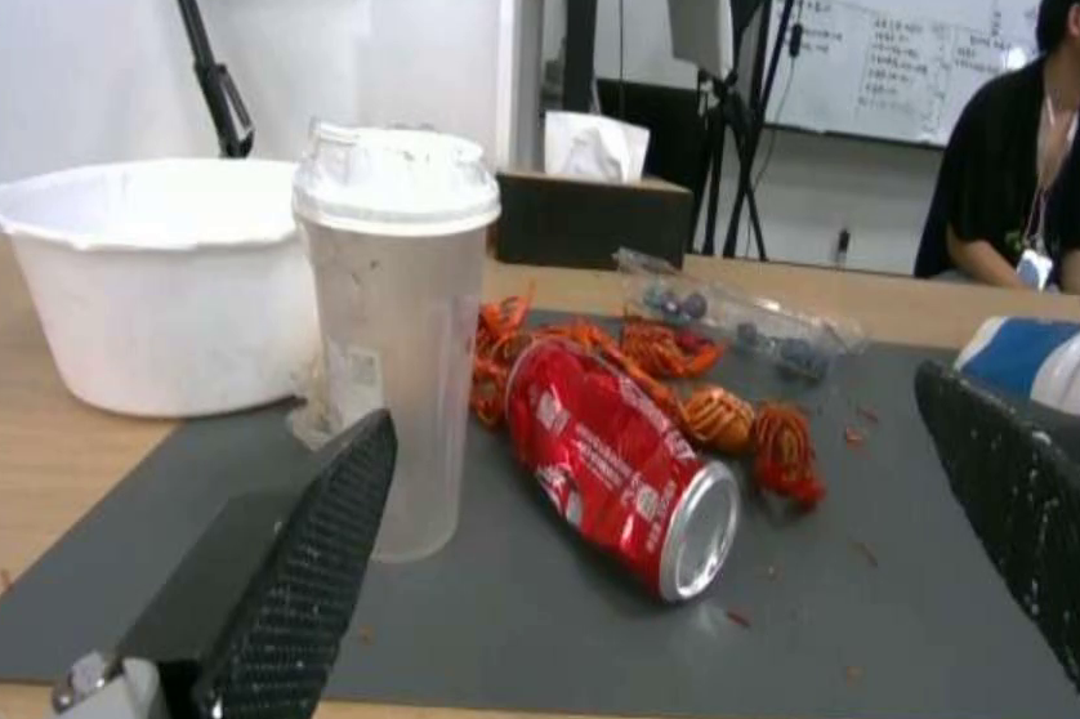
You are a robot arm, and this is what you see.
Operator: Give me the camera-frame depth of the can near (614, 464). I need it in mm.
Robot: 307mm
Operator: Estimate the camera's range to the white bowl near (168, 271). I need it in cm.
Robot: 34.5cm
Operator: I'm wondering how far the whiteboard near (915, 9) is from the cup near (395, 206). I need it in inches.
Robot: 110.8in
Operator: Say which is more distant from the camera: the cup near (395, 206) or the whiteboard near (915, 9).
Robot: the whiteboard
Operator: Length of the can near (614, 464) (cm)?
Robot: 14.5cm
